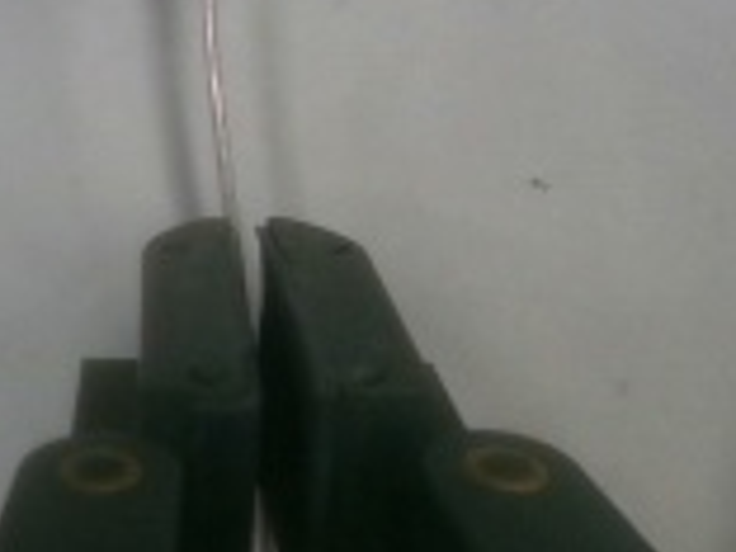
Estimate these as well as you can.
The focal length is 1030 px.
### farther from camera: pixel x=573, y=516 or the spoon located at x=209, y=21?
the spoon located at x=209, y=21

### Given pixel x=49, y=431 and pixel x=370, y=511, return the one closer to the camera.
pixel x=370, y=511

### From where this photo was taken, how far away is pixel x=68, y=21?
11.8 cm

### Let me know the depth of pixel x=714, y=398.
12.6 cm

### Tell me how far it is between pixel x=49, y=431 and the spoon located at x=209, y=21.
5.2 cm

